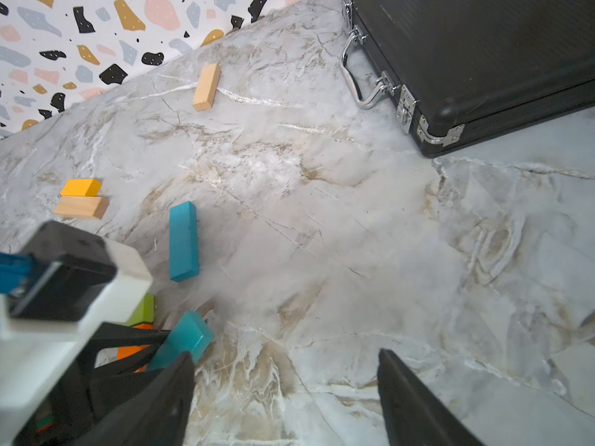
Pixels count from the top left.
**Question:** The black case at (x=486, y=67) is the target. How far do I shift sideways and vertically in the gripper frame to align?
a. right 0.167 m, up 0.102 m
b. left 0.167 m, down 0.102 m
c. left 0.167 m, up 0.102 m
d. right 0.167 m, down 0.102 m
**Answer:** a

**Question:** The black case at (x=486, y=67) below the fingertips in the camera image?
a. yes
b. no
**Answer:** b

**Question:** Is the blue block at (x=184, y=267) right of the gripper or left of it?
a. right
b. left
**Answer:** b

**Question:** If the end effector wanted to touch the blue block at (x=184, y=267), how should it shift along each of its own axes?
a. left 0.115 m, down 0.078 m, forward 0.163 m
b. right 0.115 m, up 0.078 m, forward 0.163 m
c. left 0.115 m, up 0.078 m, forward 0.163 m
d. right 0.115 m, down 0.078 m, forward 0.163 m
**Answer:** a

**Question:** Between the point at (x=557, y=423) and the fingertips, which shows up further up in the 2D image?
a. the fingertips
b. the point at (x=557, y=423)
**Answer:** a

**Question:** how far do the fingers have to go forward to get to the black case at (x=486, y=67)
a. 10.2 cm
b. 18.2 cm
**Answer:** b

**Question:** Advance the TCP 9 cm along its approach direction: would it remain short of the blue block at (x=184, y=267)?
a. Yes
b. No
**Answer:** a

